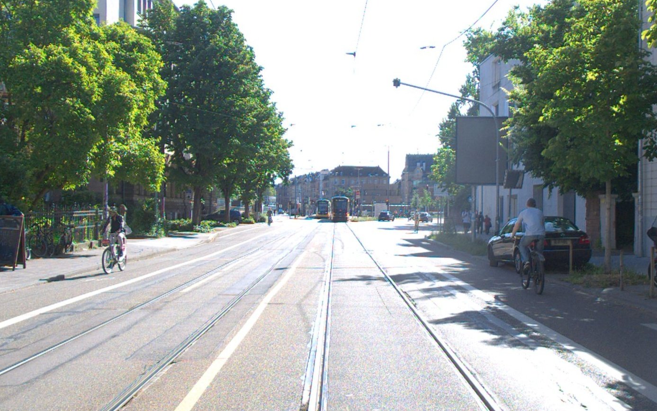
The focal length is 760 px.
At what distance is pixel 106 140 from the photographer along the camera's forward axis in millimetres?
26913

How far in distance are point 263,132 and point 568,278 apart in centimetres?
4343

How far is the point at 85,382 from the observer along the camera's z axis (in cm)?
692

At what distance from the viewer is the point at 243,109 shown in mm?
51765

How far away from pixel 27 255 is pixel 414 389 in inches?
686

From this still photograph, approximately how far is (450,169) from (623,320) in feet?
107

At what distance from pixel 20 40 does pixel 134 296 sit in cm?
1538

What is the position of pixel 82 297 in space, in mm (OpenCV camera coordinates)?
(-4412, 1581, 13928)

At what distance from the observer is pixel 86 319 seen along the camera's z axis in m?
11.2

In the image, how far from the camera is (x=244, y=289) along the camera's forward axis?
587 inches

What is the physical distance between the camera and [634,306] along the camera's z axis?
12.4 metres

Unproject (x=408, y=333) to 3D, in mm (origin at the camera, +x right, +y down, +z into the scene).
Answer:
(1001, 1528, 9514)

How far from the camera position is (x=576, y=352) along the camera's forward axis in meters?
8.25

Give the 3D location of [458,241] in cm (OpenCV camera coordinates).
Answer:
(625, 162, 3659)

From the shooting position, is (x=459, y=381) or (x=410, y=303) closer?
(x=459, y=381)

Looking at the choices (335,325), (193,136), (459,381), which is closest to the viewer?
(459,381)

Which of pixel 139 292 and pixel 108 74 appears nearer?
pixel 139 292

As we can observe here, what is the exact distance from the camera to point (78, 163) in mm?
25261

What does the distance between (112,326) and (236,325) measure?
1650 millimetres

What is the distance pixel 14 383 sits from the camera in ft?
22.6

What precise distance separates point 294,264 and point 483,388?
14.9 meters

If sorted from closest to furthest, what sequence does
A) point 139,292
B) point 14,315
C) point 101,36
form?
point 14,315, point 139,292, point 101,36

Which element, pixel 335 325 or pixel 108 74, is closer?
pixel 335 325
